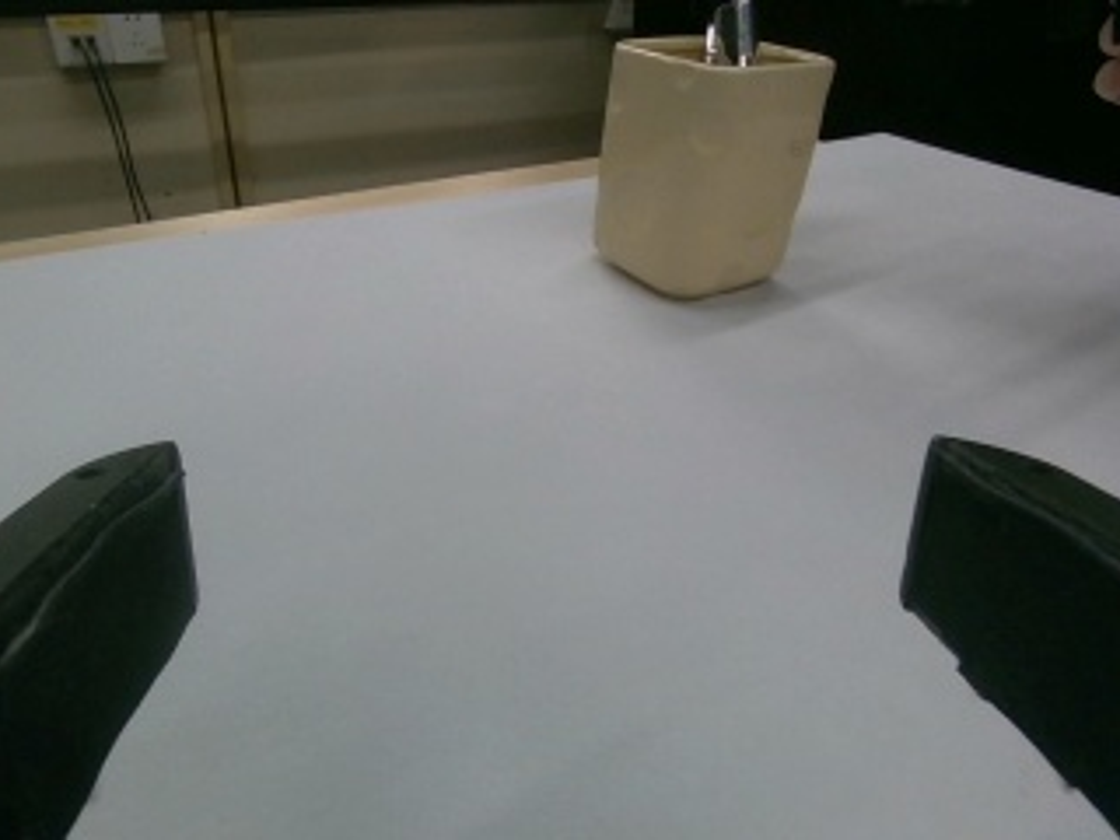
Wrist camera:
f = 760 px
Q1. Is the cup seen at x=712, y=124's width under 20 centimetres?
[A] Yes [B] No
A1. [A] Yes

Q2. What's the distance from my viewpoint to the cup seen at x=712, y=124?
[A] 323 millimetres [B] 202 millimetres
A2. [A] 323 millimetres

